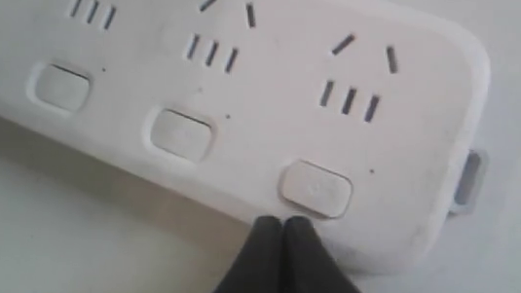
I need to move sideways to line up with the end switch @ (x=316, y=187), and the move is 0.01 m to the right.
